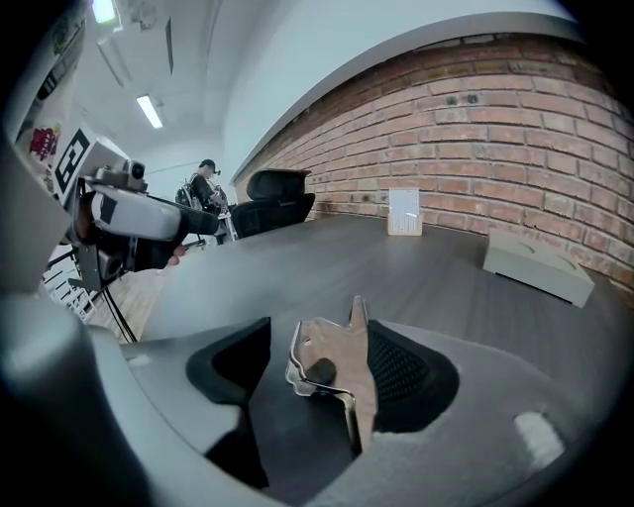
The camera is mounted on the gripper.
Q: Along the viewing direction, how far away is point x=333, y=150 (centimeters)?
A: 73.1 cm.
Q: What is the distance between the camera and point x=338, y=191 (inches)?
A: 31.9 in.
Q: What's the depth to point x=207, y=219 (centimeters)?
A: 14.9 cm.
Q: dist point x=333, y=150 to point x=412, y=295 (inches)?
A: 32.2 in.
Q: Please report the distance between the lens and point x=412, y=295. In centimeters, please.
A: 19.0 cm.
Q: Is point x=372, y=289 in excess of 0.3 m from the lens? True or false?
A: False.
